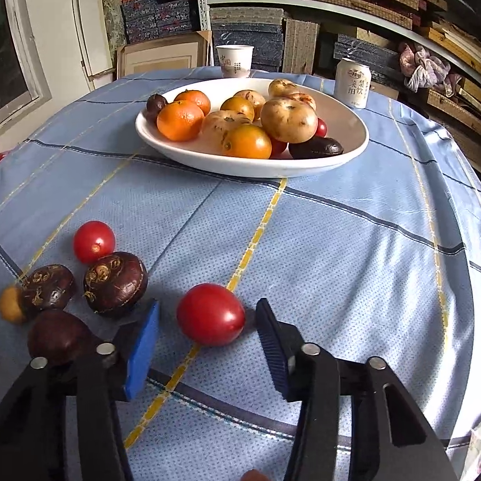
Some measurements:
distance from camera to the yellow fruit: 11.3 centimeters
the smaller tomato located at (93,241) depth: 13.6 centimeters
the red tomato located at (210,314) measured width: 3.3 centimeters
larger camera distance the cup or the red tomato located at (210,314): the cup
